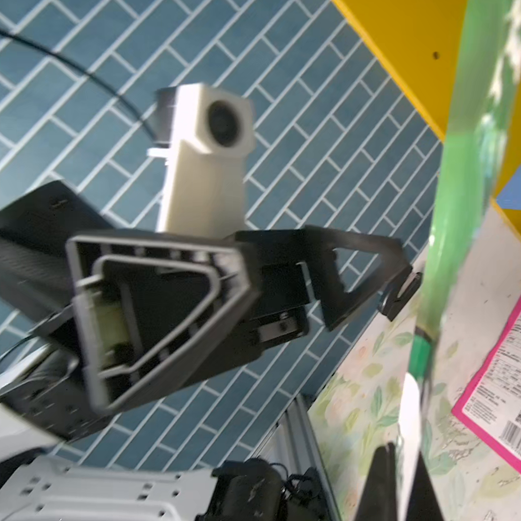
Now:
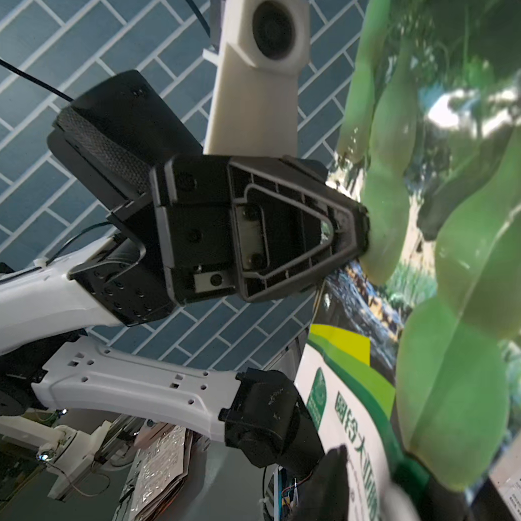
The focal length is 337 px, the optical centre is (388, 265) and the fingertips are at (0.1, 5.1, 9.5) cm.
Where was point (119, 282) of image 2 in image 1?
[46, 399]
